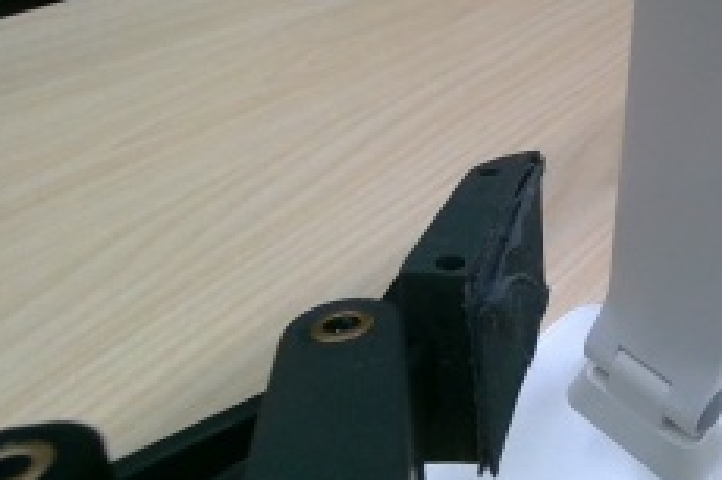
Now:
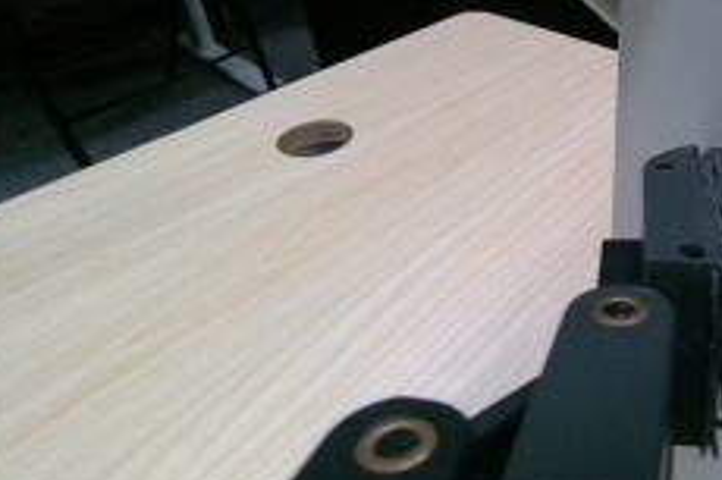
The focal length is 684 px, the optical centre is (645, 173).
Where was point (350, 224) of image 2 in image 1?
[354, 56]
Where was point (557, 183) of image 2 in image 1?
[571, 33]
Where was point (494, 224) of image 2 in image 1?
[504, 64]
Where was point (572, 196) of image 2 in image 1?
[587, 45]
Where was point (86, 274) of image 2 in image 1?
[79, 84]
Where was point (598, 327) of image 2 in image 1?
on the gripper
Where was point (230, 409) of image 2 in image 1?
[225, 204]
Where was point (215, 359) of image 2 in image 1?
[210, 161]
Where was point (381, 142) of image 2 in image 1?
out of view
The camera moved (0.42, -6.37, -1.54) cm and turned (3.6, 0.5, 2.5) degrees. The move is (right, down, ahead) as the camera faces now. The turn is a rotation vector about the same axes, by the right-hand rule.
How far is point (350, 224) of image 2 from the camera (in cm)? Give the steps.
In image 1: (354, 56)
Lens distortion: small
Without the rotation = (354, 56) rotated by (-3.6, -0.5, -2.5) degrees = (345, 112)
Parallax in y = 112 - 224 = -112 px
Pixels from centre = 112 - 173 = -61 px
Depth = (focal length * move down - pixels from centre * move ahead) / parallax = (684 * (-6.37) - (-61) * (-1.54)) / (-112) = (-4357.08 - 93.94) / (-112) = -4451.02 / (-112) = 39.7 cm
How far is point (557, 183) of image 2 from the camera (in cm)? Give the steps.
In image 1: (571, 33)
Lens distortion: small
Without the rotation = (571, 33) rotated by (-3.6, -0.5, -2.5) degrees = (561, 81)
Parallax in y = 81 - 183 = -102 px
Pixels from centre = 81 - 173 = -92 px
Depth = (focal length * move down - pixels from centre * move ahead) / parallax = (684 * (-6.37) - (-92) * (-1.54)) / (-102) = (-4357.08 - 141.68) / (-102) = -4498.76 / (-102) = 44.1 cm
